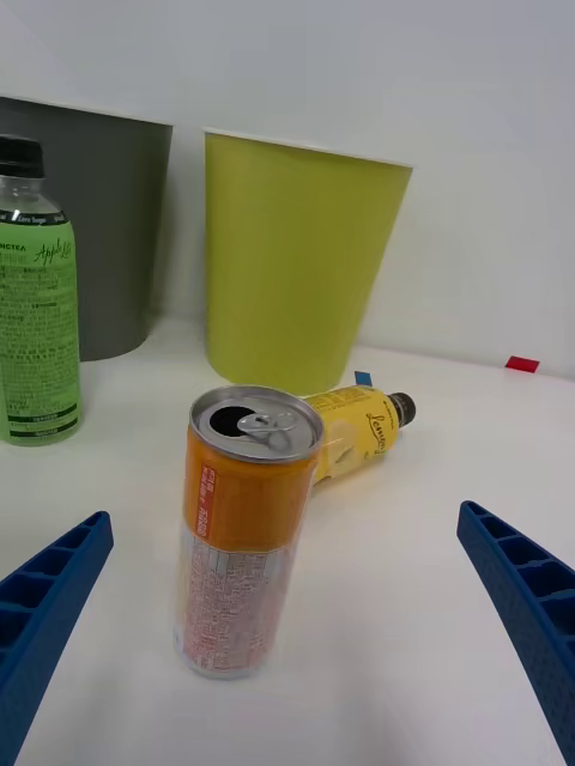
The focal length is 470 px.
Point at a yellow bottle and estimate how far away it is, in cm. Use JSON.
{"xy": [347, 437], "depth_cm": 33.8}
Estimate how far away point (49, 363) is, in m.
0.32
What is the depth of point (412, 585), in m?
0.29
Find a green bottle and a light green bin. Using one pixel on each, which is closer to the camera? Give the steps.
Green bottle: pixel (36, 301), depth ≈ 29.8 cm
Light green bin: pixel (298, 265), depth ≈ 40.6 cm
Compare the depths: 29.8 < 40.6
Answer: green bottle
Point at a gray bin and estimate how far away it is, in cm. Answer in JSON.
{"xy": [101, 229], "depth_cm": 41.7}
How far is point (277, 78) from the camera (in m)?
0.49
